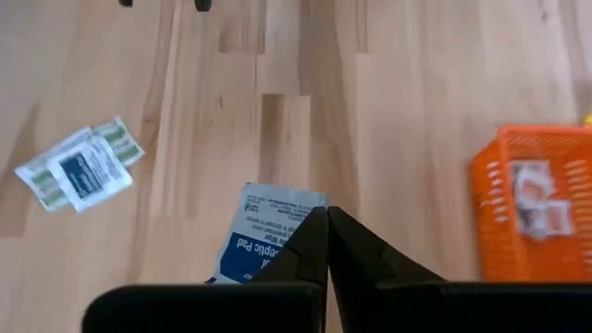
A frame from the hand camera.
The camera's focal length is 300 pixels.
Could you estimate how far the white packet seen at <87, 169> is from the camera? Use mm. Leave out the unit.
244
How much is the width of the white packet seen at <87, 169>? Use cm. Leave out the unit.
5.0
